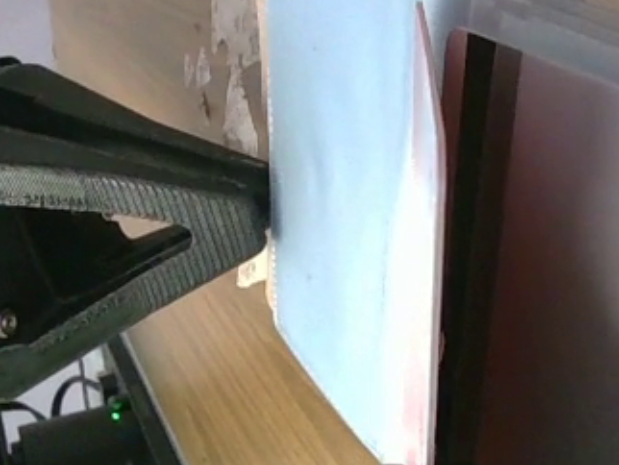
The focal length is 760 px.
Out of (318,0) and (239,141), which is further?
(239,141)

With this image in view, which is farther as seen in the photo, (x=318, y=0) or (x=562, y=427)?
(x=318, y=0)

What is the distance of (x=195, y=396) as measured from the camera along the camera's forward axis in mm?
330

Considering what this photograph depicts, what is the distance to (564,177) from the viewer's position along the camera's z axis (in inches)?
3.18

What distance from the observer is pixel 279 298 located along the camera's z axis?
0.177 m

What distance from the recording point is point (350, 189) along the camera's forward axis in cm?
13.1

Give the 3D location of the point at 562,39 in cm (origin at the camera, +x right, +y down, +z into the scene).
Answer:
(2.7, -2.0, 7.7)

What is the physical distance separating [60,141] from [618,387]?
13.4cm

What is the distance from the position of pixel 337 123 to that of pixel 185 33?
5.49 inches

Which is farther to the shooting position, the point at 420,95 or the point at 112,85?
the point at 112,85

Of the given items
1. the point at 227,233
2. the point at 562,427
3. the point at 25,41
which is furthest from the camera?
the point at 25,41

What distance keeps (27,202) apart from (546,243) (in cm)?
12.0

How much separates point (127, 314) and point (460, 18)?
117mm

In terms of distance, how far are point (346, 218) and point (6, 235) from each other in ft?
0.292

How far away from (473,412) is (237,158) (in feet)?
0.303

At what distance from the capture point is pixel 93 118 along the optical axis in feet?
0.607

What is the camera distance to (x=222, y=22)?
0.714ft

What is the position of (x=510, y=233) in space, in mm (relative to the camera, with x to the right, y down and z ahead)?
(25, 0, 92)

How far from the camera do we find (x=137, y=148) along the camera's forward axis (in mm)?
181

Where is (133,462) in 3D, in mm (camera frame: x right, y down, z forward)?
(-94, 126, 426)

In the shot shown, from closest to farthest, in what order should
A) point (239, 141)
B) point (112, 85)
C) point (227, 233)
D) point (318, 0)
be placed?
point (318, 0), point (227, 233), point (239, 141), point (112, 85)

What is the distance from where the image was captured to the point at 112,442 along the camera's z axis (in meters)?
0.426

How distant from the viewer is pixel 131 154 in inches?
6.99
